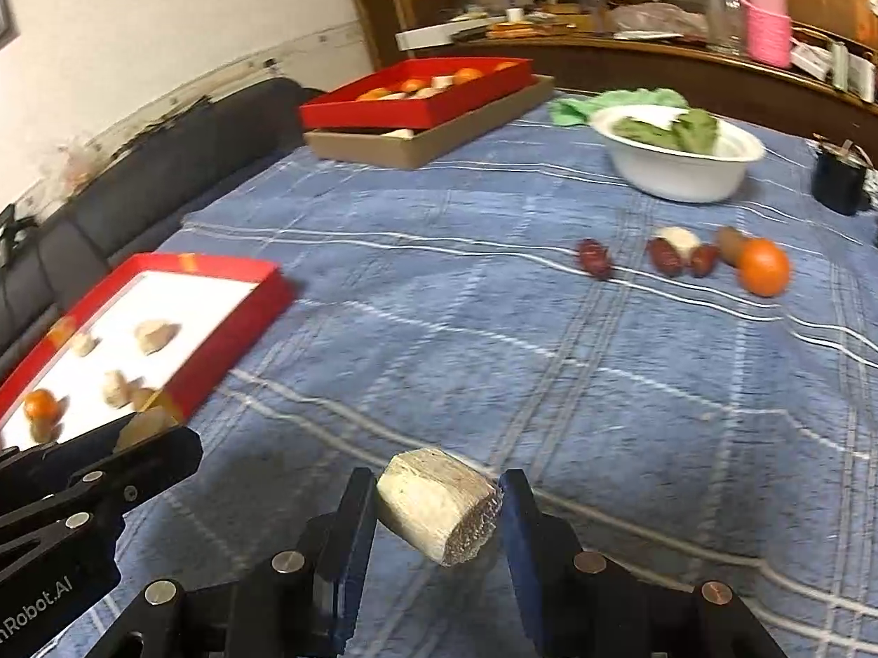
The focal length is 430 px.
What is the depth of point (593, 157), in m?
0.352
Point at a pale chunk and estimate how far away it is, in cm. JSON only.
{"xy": [437, 516], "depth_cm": 10.6}
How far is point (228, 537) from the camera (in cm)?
16.7
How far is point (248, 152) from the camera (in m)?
1.085
